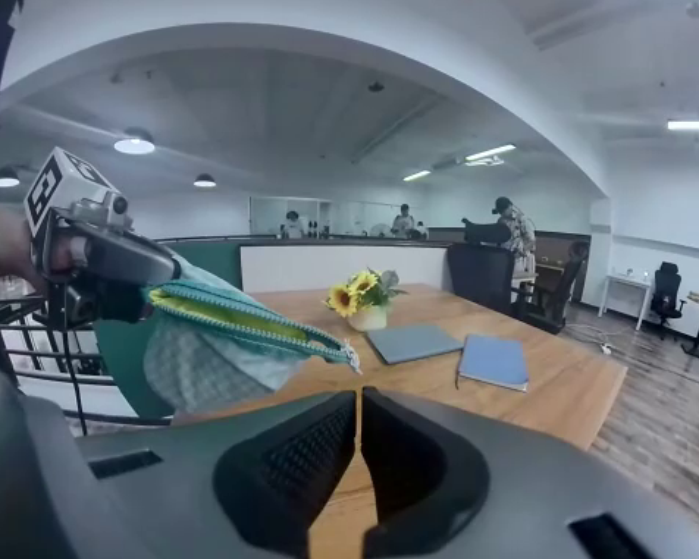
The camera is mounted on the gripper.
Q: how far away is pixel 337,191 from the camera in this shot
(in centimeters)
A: 477.9
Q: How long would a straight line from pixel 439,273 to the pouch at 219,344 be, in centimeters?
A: 127.7
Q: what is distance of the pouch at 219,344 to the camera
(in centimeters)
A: 13.3
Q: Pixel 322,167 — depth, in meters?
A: 4.548
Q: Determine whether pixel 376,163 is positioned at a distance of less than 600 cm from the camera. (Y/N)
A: Y.
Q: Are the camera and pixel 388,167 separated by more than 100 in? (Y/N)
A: Y.
